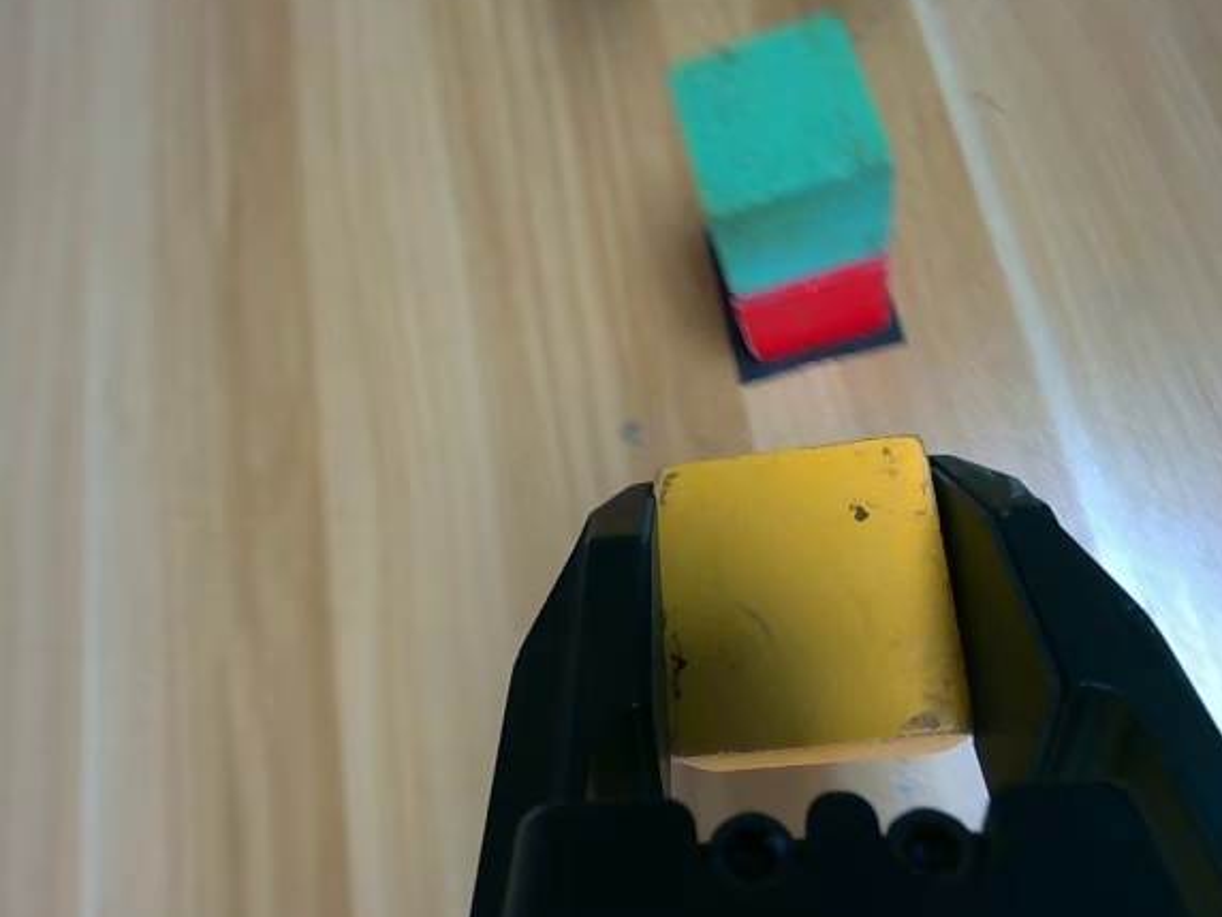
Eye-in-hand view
The width across the green block at (785, 142) works out to 39mm.
In the depth comparison of the yellow block at (804, 580) and the green block at (785, 142), the closer one is the yellow block.
The z-distance from the camera to the red block at (842, 304) is 224mm.
